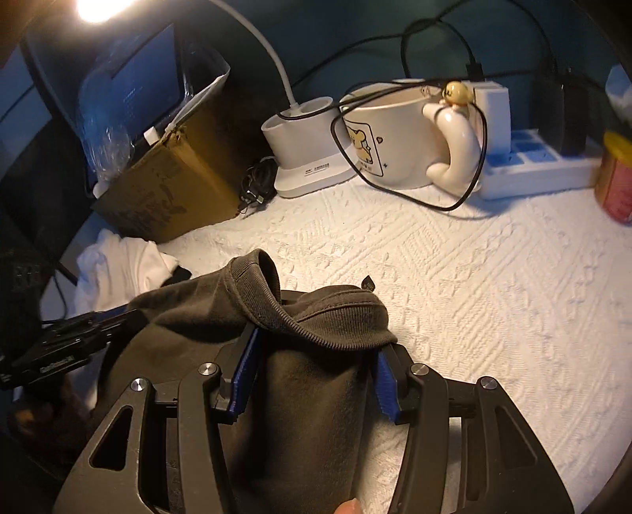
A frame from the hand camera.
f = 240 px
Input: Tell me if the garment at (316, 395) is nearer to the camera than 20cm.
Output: yes
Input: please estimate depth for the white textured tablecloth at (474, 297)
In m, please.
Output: 0.119m
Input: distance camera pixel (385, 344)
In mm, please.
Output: 97mm
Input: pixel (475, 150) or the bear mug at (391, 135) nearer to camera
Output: pixel (475, 150)
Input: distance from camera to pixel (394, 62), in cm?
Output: 17.2cm
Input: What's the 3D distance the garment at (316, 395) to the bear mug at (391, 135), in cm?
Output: 17.5cm
